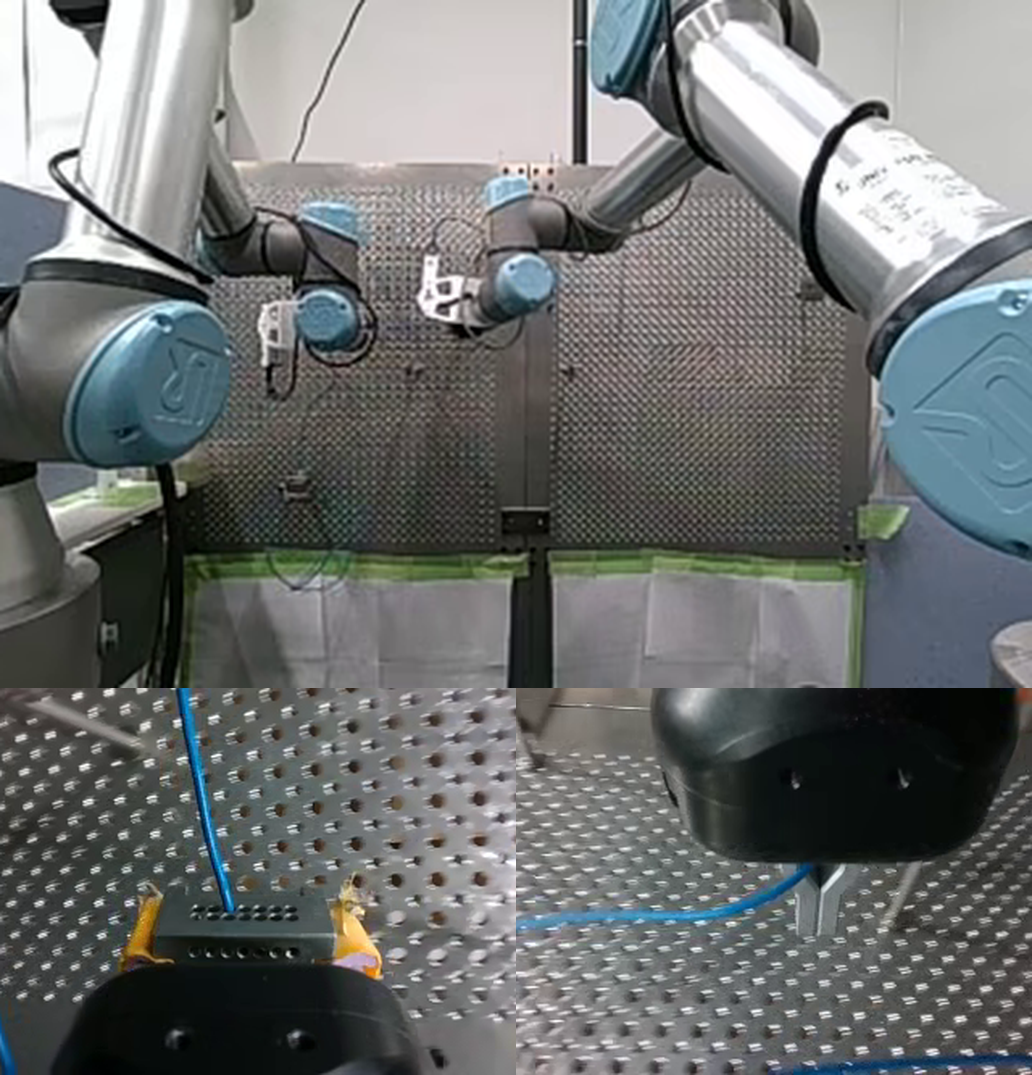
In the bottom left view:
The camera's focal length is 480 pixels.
From the camera's point of view, is the connector near (240, 930) more than 6 cm away?
A: No
B: Yes
B: Yes

Work out how much farther the point at (342, 828) lies from the camera than the point at (276, 929) does.
A: 14.7 cm
B: 35.4 cm
C: 9.4 cm
D: 22.8 cm
A: 14.7 cm

Could you estimate how far the point at (386, 733) is from the camera?
A: 25.0 cm
B: 76.3 cm
C: 14.3 cm
D: 43.6 cm
A: 25.0 cm

Estimate the true distance between the point at (221, 822) and the connector near (240, 930).
A: 16.5 cm
B: 8.2 cm
A: 16.5 cm

